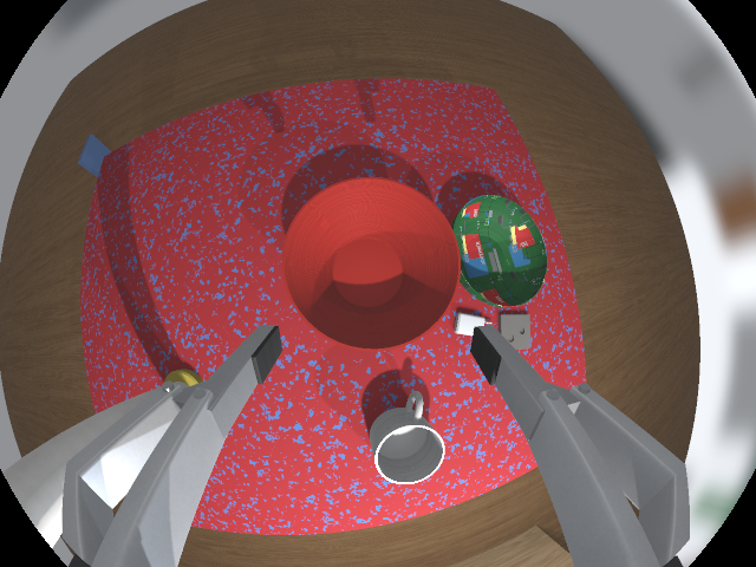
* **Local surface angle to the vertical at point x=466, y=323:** 89 degrees
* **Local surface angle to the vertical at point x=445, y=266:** 30 degrees
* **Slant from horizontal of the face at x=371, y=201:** 59 degrees
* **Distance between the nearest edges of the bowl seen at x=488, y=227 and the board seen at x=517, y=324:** 1 in
